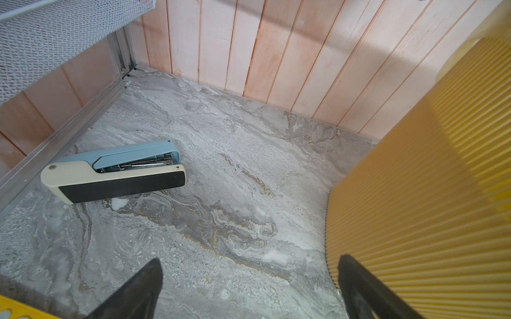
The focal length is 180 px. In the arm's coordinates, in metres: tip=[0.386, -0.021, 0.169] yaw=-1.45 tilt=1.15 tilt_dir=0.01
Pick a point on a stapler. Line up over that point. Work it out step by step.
Stapler: pixel (135, 168)
Going straight down, the gripper lands at: (217, 295)
Error right in the picture ≈ -0.125 m
Error up in the picture ≈ 0.126 m
Picture right, in the arm's axes = (cos(yaw), sin(yaw)) = (cos(-1.45), sin(-1.45)) = (0.121, -0.993)
Picture up, in the arm's axes = (-sin(yaw), cos(yaw)) = (0.993, 0.121)
Move = error right · picture right + error up · picture up = -0.125 · (0.121, -0.993) + 0.126 · (0.993, 0.121) = (0.110, 0.139) m
Target = tip + move = (0.386, -0.021) + (0.110, 0.139) = (0.496, 0.118) m
Distance to move = √(0.110² + 0.139²) = 0.177 m
Lined up to begin with (within 0.02 m)? 0.177 ≥ 0.02, so no
